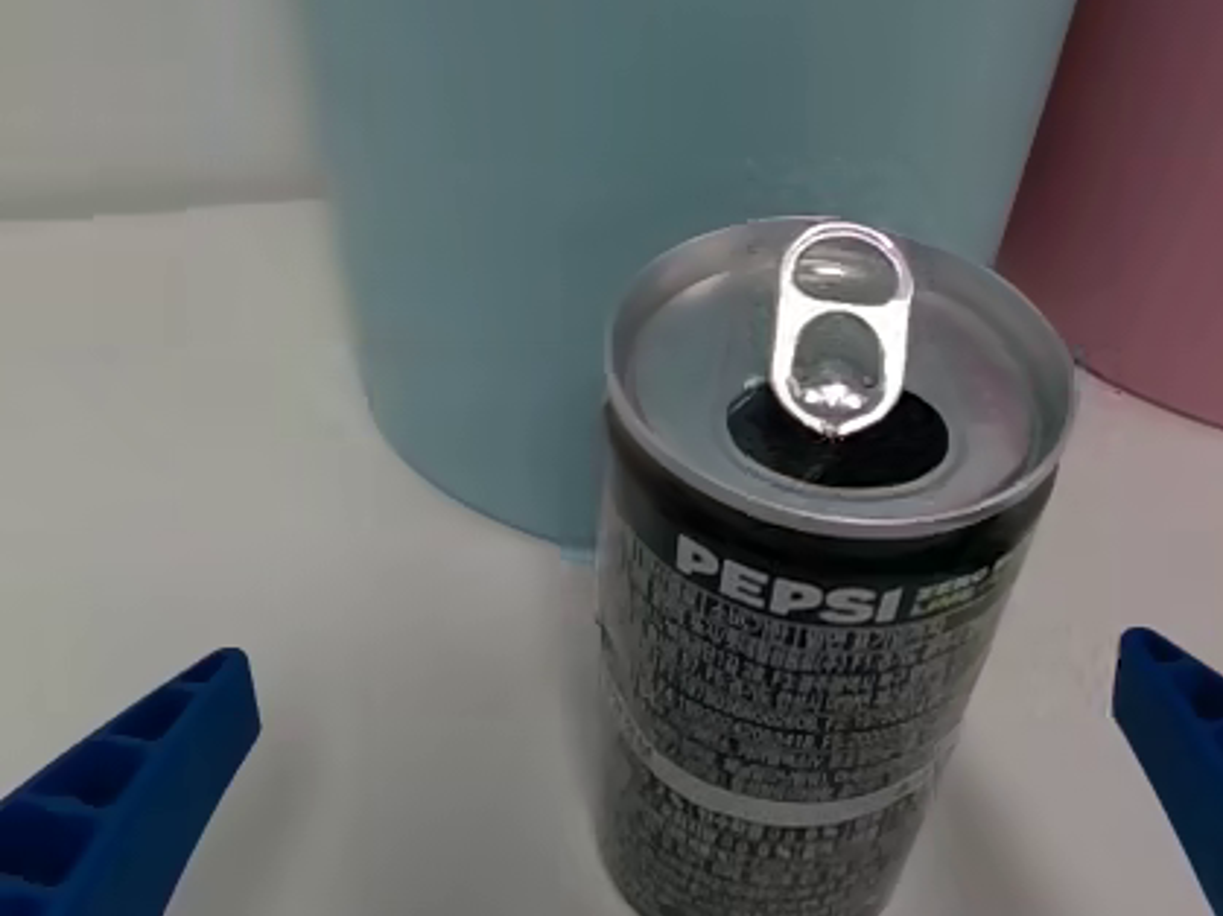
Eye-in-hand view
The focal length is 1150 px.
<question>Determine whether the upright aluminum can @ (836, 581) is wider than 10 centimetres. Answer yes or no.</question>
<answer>no</answer>
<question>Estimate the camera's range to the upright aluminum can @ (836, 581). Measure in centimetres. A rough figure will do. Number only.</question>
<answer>11</answer>
